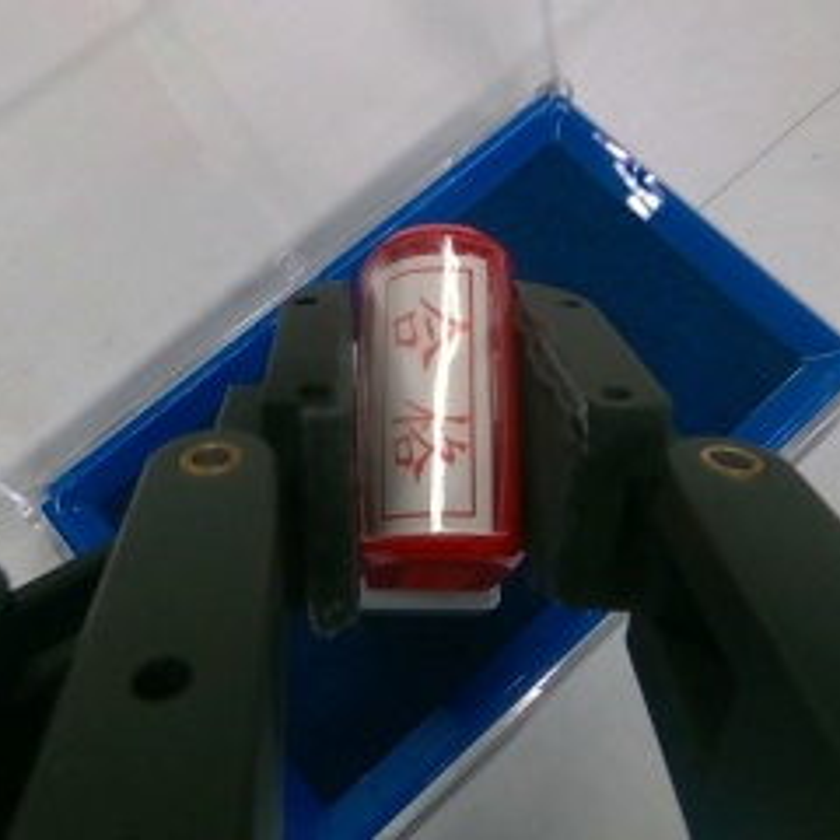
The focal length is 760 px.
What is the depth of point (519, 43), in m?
0.18
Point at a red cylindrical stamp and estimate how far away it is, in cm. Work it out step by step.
Pixel: (435, 341)
Opposite edges: (439, 225), (439, 589)
Size in the image = 589 - 225 = 364 px
Physical size ≈ 5.1 cm
Depth = focal length * physical size / size in the image = 760 * 5.1 / 364 = 10.6 cm
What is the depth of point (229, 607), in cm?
6.0
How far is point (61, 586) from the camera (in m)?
0.08
